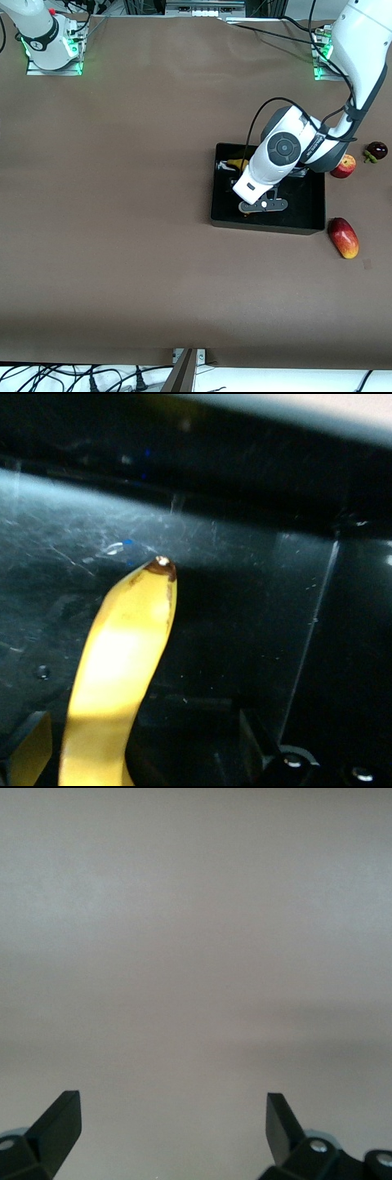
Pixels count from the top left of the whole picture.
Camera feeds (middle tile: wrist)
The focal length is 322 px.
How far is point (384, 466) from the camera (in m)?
0.085
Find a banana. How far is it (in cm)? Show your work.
Pixel: (116, 683)
Edge pixels: (79, 666), (150, 682)
Span in pixels = sqrt((150 - 79)**2 + (682 - 666)**2) = 73 px
Actual span ~ 3.6 cm
Distance from the camera = focal length * actual span / span in pixels = 322 * 3.6 / 73 = 15.9 cm
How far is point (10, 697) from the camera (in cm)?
18.5
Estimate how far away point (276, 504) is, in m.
0.156
